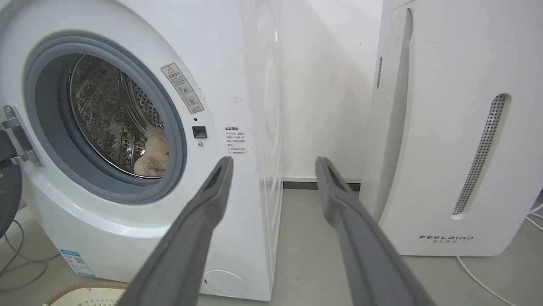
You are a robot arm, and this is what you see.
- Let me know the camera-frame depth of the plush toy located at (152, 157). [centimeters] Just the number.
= 56.4
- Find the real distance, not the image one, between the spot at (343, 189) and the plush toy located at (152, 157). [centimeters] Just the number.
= 59.0
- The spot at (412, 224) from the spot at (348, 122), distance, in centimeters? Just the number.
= 40.8
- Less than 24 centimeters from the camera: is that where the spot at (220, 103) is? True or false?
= False.
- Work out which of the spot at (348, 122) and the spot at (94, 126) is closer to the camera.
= spot at (94, 126)
